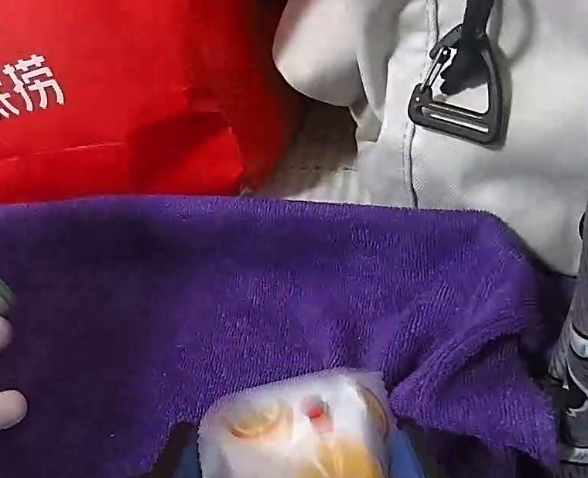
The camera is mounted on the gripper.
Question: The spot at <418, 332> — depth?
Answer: 14.0 centimeters

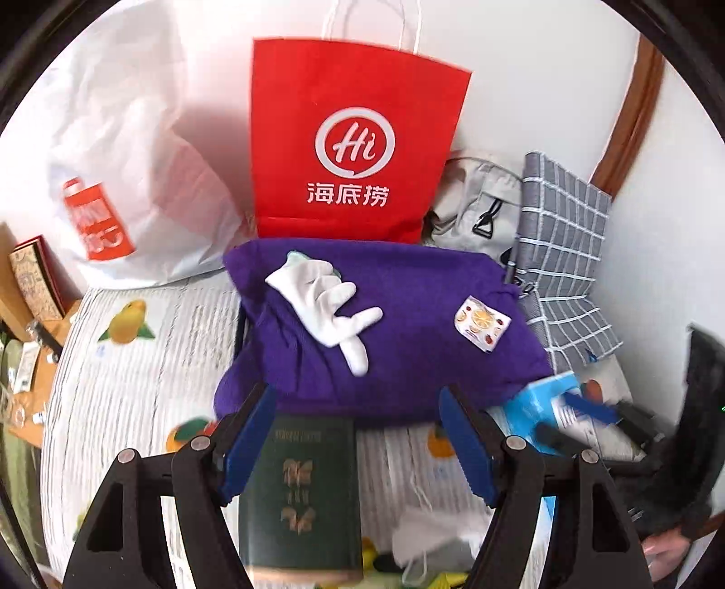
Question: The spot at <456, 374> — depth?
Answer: 28.2 centimeters

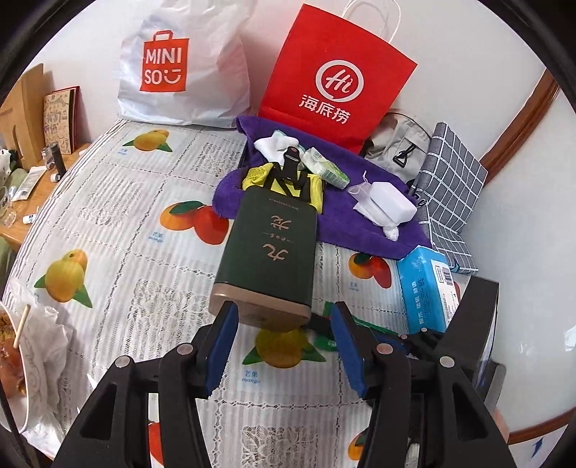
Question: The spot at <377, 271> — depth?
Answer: 30.5 centimeters

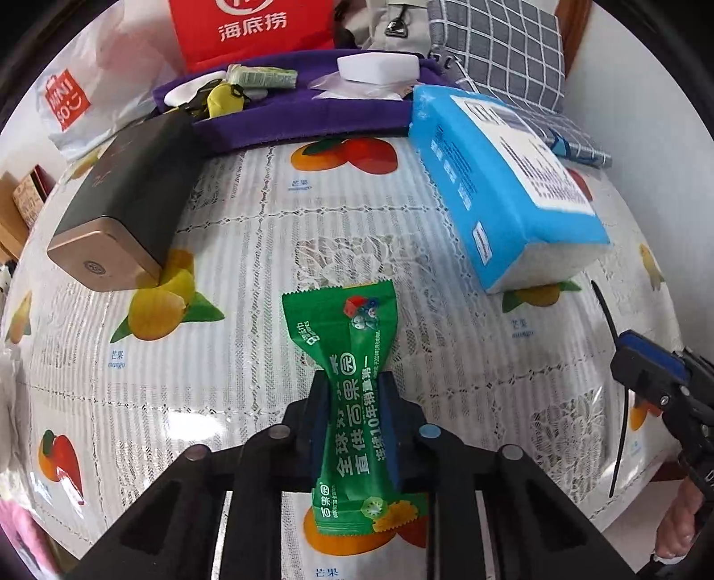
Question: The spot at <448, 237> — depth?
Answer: 16.5 centimeters

